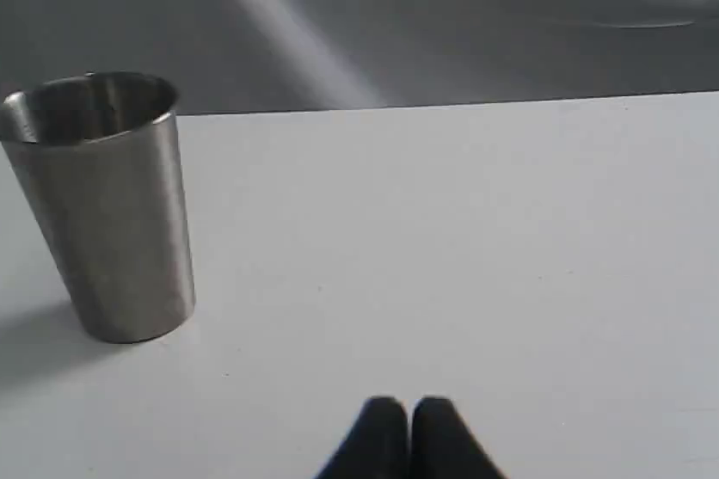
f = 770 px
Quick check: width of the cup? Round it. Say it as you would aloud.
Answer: Three inches
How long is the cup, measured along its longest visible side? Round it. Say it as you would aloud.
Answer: Six inches
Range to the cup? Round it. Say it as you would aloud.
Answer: Fourteen inches
